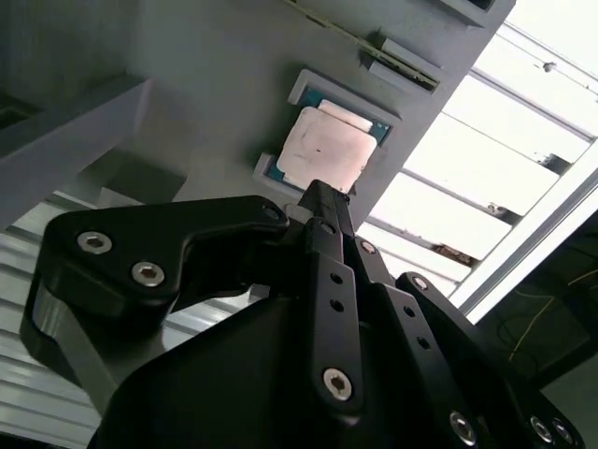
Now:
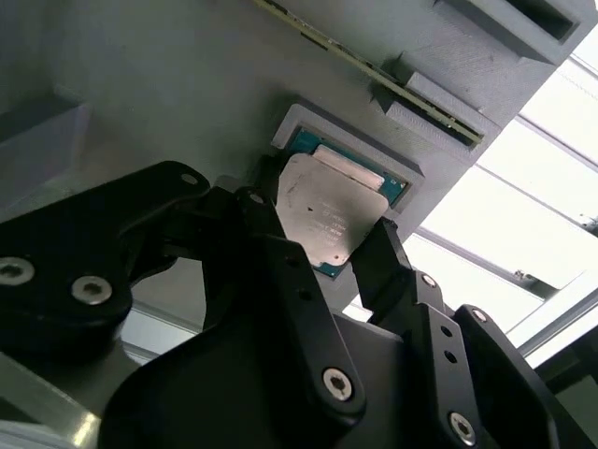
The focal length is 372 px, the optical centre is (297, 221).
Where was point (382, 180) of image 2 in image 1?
[371, 124]
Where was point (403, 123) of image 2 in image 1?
[382, 78]
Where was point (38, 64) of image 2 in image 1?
[116, 51]
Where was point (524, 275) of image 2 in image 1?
[495, 208]
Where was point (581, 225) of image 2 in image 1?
[536, 162]
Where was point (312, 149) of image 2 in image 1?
[317, 103]
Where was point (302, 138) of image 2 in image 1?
[309, 95]
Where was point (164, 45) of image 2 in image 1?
[207, 31]
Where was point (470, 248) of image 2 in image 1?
[448, 184]
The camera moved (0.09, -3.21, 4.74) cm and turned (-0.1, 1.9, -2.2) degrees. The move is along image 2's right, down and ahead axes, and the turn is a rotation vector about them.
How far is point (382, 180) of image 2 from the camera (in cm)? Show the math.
Same point in image 1: (371, 124)
Lens distortion: small
Corrected for the turn = (371, 124) rotated by (0.1, -1.9, 2.2) degrees = (362, 127)
Parallax in y = 127 - 180 = -53 px
Pixels from centre = 127 - 221 = -94 px
Depth = (focal length * move down - pixels from centre * move ahead) / parallax = (372 * (-3.21) - (-94) * 4.74) / (-53) = (-1194.12 - (-445.56)) / (-53) = -748.56 / (-53) = 14.1 cm
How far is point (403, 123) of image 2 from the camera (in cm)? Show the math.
Same point in image 1: (382, 78)
Lens distortion: small
Corrected for the turn = (382, 78) rotated by (0.1, -1.9, 2.2) degrees = (375, 81)
Parallax in y = 81 - 123 = -42 px
Pixels from centre = 81 - 221 = -140 px
Depth = (focal length * move down - pixels from centre * move ahead) / parallax = (372 * (-3.21) - (-140) * 4.74) / (-42) = (-1194.12 - (-663.6)) / (-42) = -530.52 / (-42) = 12.6 cm
